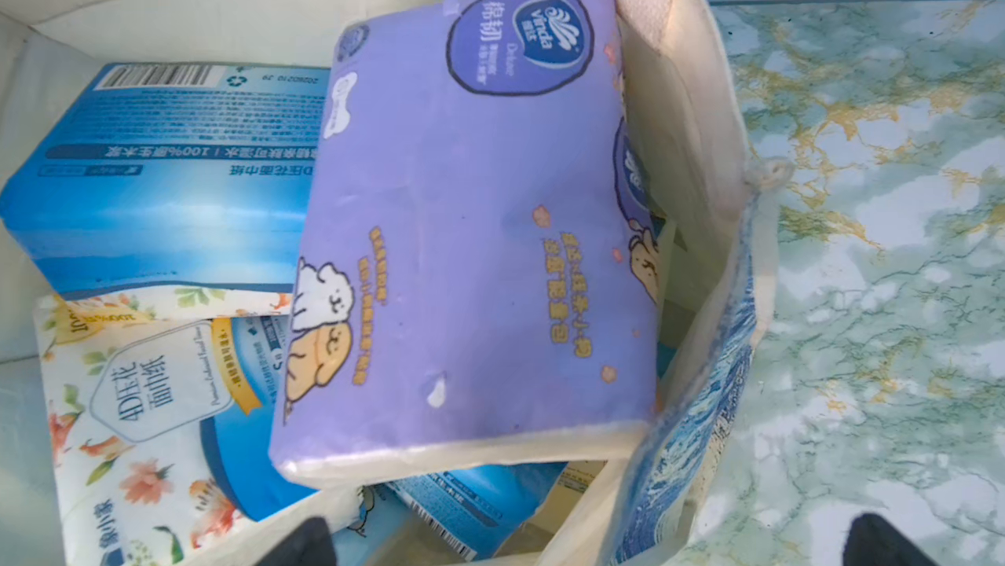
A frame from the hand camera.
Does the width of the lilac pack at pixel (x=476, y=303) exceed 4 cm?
Yes

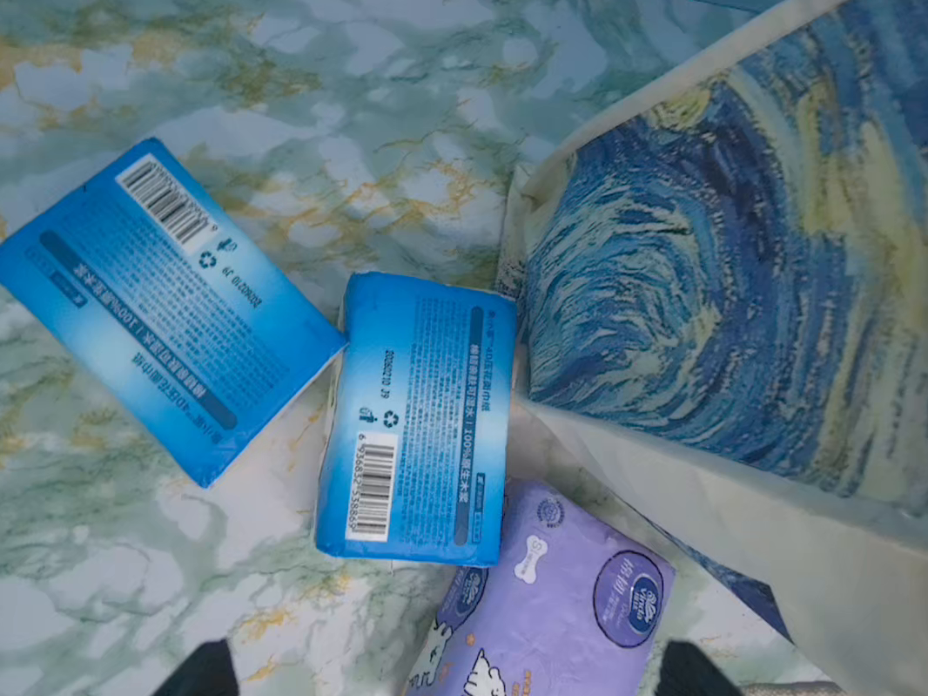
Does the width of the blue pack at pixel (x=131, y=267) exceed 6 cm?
Yes

